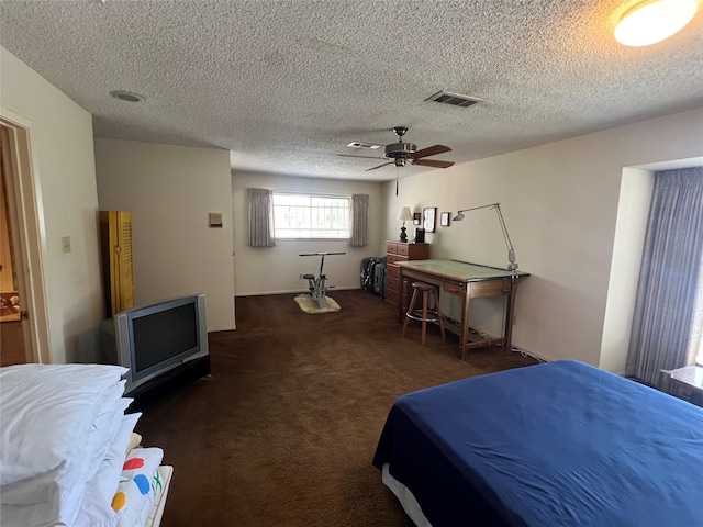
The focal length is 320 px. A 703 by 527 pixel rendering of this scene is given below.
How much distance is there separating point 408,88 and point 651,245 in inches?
108

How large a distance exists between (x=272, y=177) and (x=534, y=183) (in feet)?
14.4

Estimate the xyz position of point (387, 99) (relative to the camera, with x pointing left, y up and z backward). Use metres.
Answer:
(-0.25, 1.15, -2.23)

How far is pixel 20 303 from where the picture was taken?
193 centimetres

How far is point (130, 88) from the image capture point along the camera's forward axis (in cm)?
213

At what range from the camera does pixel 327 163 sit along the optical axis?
15.2 ft

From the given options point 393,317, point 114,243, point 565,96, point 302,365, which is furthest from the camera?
point 393,317

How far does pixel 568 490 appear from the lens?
3.52 feet

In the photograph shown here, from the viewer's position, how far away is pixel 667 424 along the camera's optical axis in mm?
1432

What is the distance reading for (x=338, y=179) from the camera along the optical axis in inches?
254

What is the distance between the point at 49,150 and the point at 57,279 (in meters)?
0.84

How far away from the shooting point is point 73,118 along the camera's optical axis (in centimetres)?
239

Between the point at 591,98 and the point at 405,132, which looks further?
the point at 405,132

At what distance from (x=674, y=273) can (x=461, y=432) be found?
111 inches

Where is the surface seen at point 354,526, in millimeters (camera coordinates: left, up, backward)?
(-13, -1273, -1535)

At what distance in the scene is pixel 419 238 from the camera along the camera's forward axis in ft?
17.6

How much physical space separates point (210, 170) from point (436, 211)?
3.38m

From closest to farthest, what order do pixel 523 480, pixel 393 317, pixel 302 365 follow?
pixel 523 480 < pixel 302 365 < pixel 393 317

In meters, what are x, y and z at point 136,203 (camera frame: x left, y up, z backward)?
(2.44, 0.68, -3.61)

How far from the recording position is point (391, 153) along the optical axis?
292 centimetres

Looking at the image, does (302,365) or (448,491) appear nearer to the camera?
(448,491)

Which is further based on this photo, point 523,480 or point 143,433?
point 143,433

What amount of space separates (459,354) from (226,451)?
2549 mm
